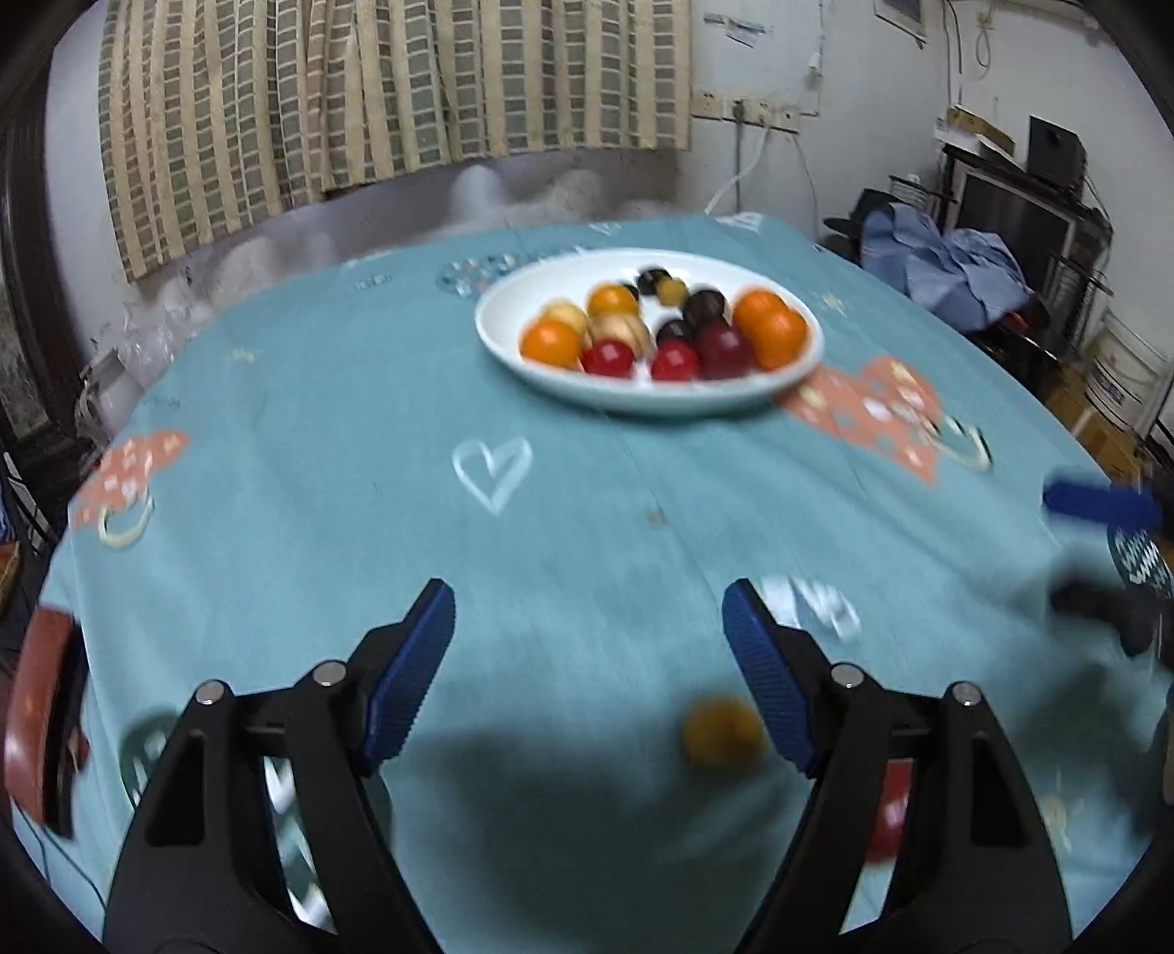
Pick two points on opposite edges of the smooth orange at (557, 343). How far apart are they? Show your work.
Actual size ~ 3.7 cm
Opposite edges: (523, 335), (581, 349)
Size in pixels = sqrt((581 - 523)**2 + (349 - 335)**2) = 60 px
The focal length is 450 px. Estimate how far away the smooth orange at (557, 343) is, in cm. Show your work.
Depth = focal length * actual size / size in pixels = 450 * 3.7 / 60 = 27.8 cm
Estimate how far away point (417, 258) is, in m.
0.514
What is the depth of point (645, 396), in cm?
23.1
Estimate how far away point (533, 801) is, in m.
0.120
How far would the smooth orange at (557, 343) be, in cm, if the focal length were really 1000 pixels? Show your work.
Depth = focal length * actual size / size in pixels = 1000 * 3.7 / 60 = 61.7 cm
